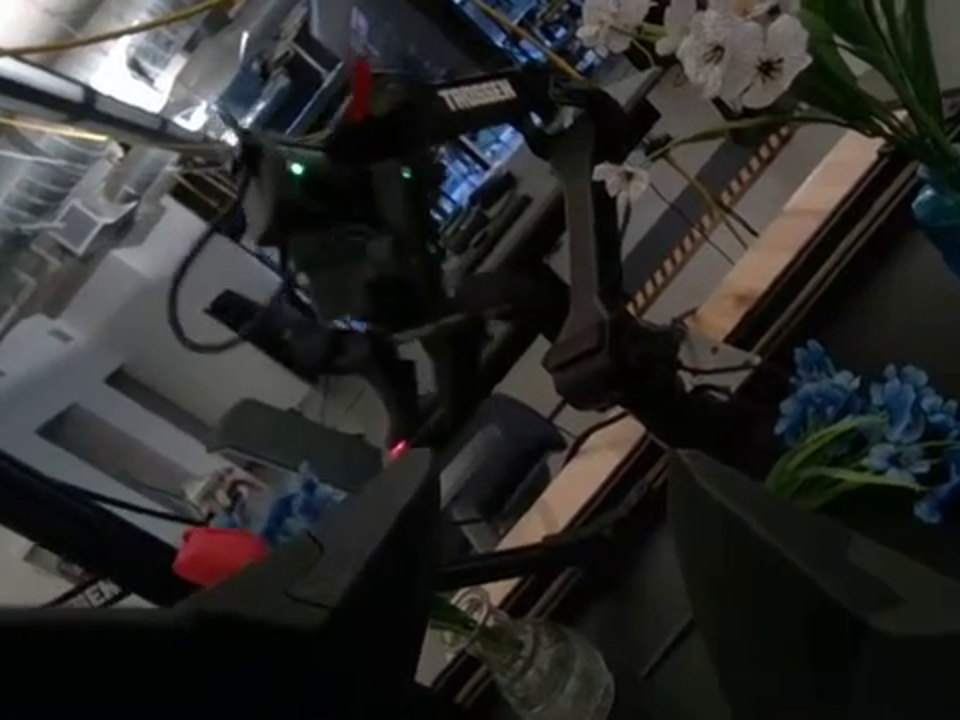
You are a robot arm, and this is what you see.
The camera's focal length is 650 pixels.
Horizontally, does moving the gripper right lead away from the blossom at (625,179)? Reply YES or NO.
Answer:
NO
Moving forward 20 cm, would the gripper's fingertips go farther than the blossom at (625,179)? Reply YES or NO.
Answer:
NO
